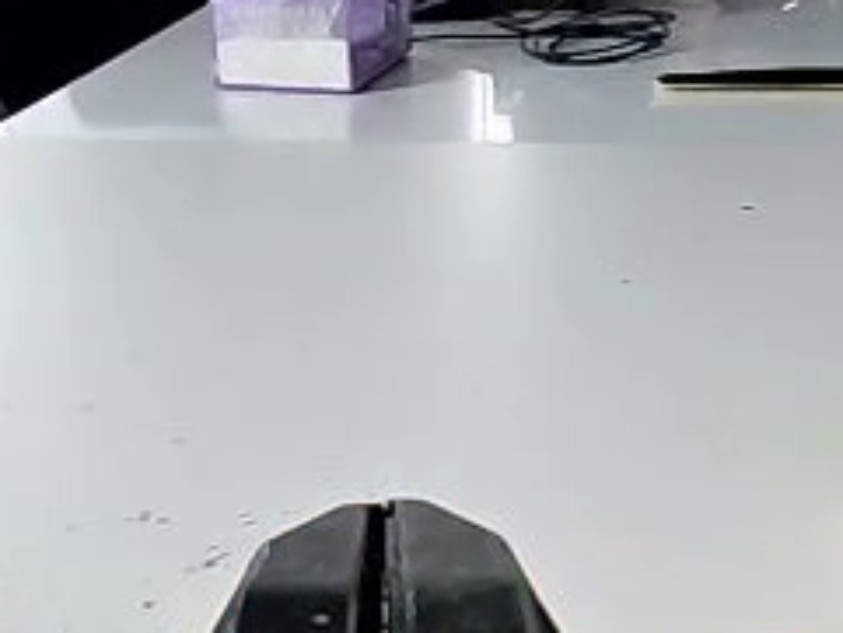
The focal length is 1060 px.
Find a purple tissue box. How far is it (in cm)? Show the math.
Position in the image: (330, 26)
Endpoints: (215, 22), (407, 22)
Size in the image = 407 − 215 = 192 px
Actual size ≈ 12.6 cm
Depth = focal length × actual size ÷ size in the image = 1060 × 12.6 ÷ 192 = 69.6 cm
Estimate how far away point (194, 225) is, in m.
0.468
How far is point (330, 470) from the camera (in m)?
0.297
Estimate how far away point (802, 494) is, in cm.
27.7
